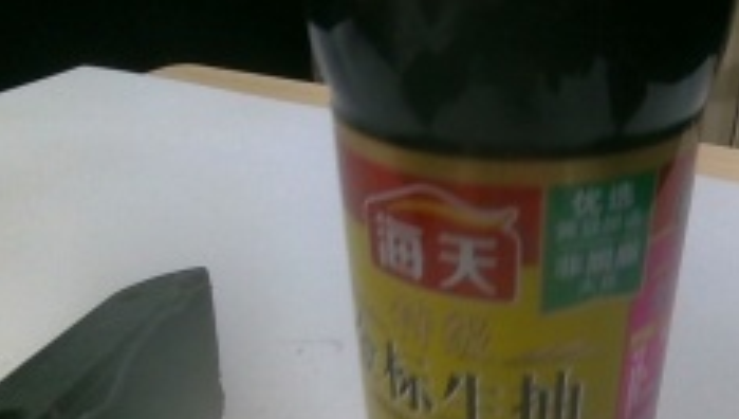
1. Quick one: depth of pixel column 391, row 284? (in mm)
107 mm
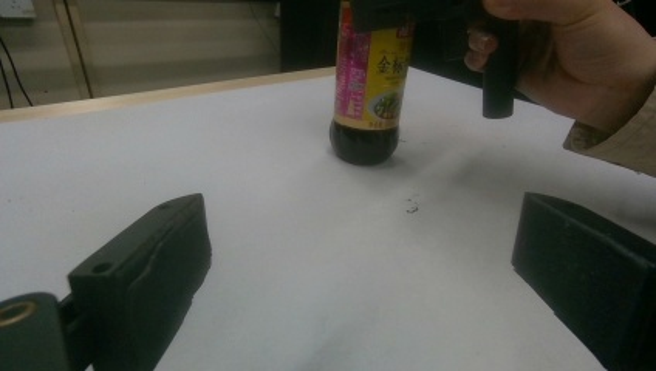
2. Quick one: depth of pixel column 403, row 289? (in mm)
195 mm
